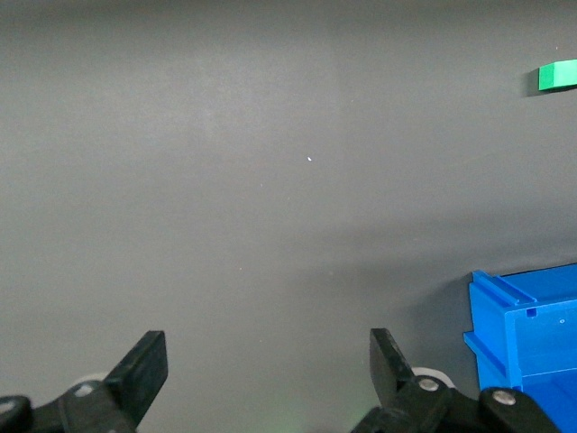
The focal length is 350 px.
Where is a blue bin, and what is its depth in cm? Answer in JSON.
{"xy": [532, 334], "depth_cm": 62.8}
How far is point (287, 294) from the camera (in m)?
0.630
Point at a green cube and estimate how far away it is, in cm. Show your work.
Pixel: (560, 74)
Edge pixels: (556, 61), (559, 87)
Size in pixels = sqrt((559 - 556)**2 + (87 - 61)**2) = 26 px
Actual size ~ 3.8 cm
Depth = focal length * actual size / size in pixels = 350 * 3.8 / 26 = 51.2 cm
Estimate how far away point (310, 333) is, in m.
0.644
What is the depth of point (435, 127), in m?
0.565
